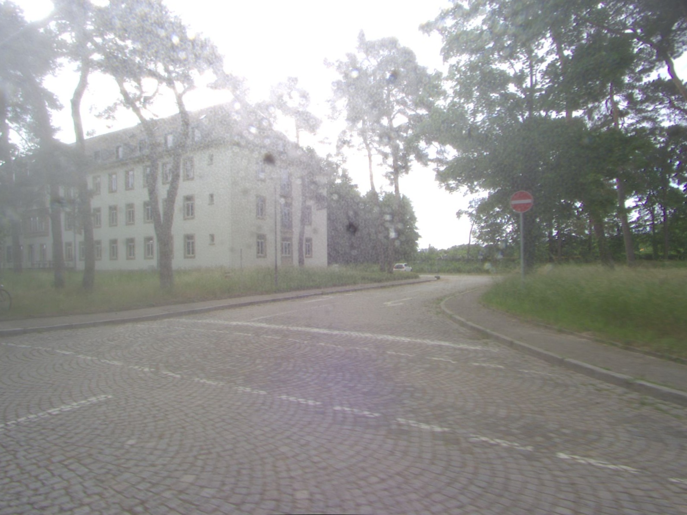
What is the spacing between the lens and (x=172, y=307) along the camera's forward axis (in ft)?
45.8

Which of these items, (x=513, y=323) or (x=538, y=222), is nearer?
(x=513, y=323)

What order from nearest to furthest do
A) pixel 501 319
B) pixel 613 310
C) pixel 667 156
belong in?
pixel 613 310
pixel 501 319
pixel 667 156

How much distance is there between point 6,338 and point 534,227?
17.1 metres

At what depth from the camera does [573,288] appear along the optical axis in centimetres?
931

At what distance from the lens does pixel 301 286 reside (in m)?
22.4

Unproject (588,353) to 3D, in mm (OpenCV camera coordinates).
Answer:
(3941, 1502, 7065)

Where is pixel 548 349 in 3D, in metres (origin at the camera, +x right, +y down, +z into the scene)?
(3.44, 1.50, 7.31)

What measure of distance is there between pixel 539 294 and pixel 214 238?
32464mm

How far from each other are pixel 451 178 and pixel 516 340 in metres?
8.86

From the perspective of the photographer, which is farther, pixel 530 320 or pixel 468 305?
pixel 468 305

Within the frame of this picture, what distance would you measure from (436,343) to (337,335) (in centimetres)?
203

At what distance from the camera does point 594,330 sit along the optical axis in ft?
26.9

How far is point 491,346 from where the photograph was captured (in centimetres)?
832

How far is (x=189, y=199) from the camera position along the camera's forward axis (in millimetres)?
39816

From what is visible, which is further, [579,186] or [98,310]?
[579,186]

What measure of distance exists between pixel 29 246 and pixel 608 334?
64641 millimetres

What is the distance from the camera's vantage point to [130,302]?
1387 cm

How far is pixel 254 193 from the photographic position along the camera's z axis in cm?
3915

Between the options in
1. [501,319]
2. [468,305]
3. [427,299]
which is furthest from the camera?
[427,299]

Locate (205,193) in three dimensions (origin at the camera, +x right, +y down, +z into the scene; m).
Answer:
(-12.67, -5.64, 37.98)

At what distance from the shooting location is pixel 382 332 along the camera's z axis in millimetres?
9386

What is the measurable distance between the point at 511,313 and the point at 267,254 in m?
31.7
